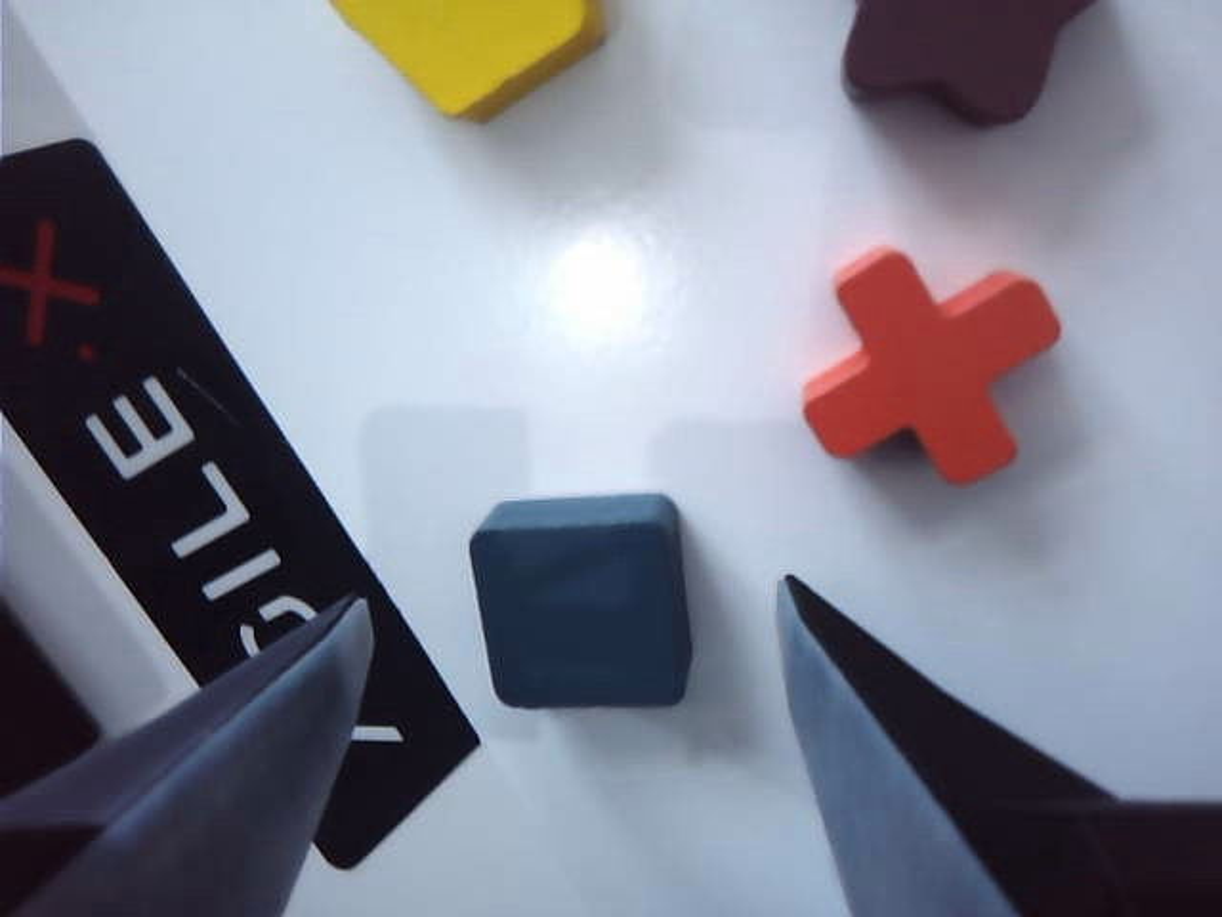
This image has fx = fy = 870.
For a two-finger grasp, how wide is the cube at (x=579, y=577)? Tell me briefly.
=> Probably around 3.2 cm.
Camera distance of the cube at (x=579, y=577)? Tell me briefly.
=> Somewhere near 13.4 cm.
